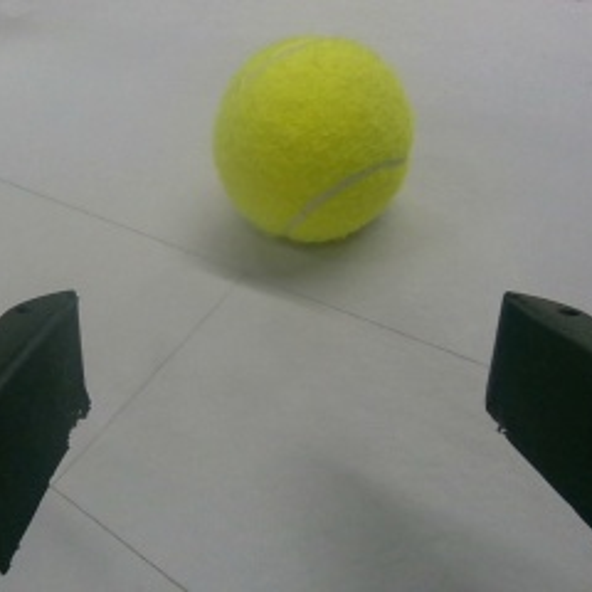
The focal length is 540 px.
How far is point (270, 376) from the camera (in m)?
0.159
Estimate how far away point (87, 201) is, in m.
0.235
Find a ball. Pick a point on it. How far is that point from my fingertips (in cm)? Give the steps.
Where the fingertips would meet: at (278, 326), depth ≈ 11.2 cm
Ball: at (312, 136), depth ≈ 15.4 cm
Forward = object depth − fingertip depth = 15.4 − 11.2 = 4.2 cm
Right of the fingertips ≈ 1.3 cm
Down from the fingertips ≈ -5.2 cm
Distance = √(forward² + right² + down²) = √(4.2² + 1.3² + (-5.2)²) = 6.8 cm
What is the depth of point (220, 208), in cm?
22.0
